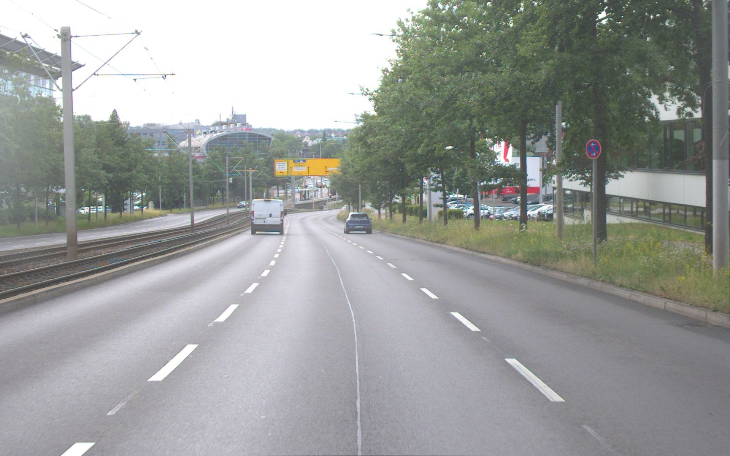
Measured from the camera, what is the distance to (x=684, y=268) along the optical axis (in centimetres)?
2286

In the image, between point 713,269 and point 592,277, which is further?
point 592,277

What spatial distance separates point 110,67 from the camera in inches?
1658

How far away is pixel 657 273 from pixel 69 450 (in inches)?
666

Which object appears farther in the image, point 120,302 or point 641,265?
point 641,265

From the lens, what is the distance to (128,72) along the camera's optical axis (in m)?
42.3

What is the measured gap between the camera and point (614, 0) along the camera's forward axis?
22091 millimetres

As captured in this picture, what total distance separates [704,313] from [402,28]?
163ft

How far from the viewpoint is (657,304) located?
20719 millimetres

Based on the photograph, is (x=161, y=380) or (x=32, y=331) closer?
(x=161, y=380)

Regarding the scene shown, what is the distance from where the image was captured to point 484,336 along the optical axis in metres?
15.5

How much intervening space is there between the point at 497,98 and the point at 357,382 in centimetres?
2035

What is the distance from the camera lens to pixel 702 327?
55.8 feet

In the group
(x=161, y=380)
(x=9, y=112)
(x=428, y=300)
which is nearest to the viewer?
(x=161, y=380)

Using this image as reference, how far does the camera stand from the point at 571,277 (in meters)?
28.4

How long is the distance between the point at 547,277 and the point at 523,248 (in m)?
8.71

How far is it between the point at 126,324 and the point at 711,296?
8445mm

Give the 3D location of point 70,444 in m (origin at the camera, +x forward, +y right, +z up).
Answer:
(8.29, -1.86, -1.40)

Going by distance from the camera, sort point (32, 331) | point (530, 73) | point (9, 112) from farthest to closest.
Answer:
point (9, 112)
point (530, 73)
point (32, 331)

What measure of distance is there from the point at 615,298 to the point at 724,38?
489cm

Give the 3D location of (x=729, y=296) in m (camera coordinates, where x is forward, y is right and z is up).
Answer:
(18.09, 5.10, -1.01)

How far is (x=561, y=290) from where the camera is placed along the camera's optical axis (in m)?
24.6

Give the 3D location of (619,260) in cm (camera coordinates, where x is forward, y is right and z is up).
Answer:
(2549, 503, -73)
